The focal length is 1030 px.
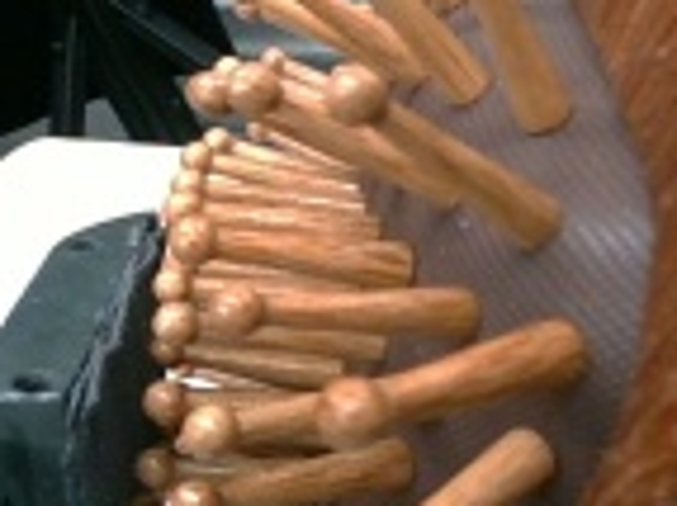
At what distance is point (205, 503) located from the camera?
0.268ft

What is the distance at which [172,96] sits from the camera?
1.589m

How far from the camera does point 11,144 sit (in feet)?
5.165

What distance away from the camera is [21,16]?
1.532 meters

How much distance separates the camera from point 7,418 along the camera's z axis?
7.7 cm
